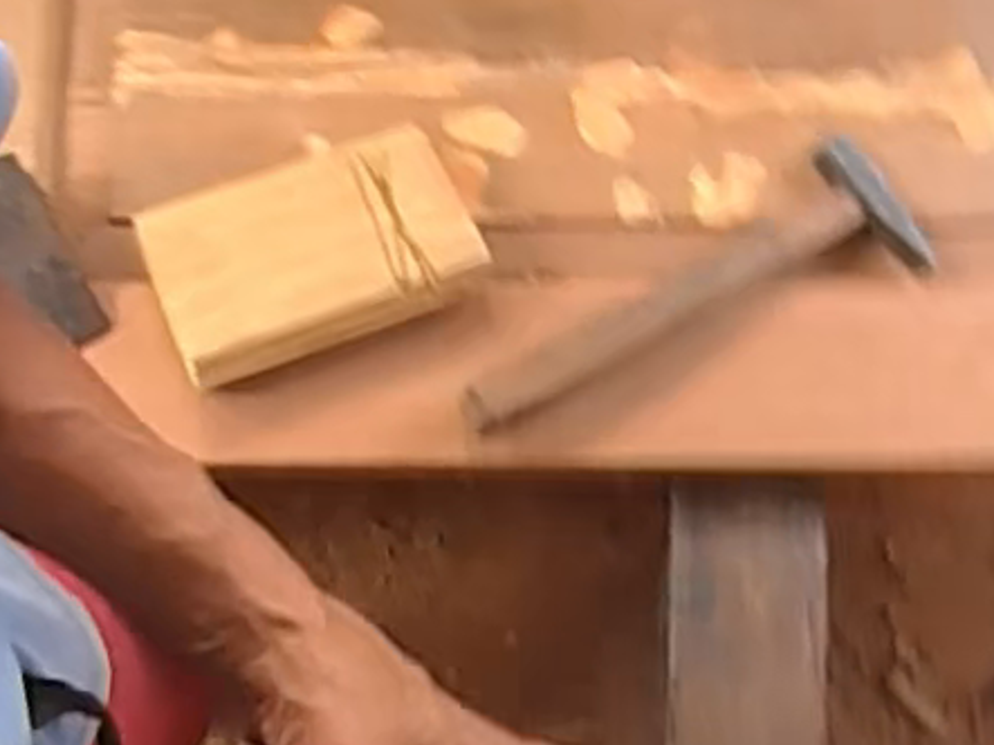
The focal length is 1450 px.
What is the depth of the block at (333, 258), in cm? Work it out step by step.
Opposite edges: (158, 307), (462, 198)
Real span ≈ 17.4 cm
Span in the image = sqrt((462 - 158)^2 + (307 - 198)^2) = 323 px
Depth = focal length * real span / span in the image = 1450 * 17.4 / 323 = 78.1 cm
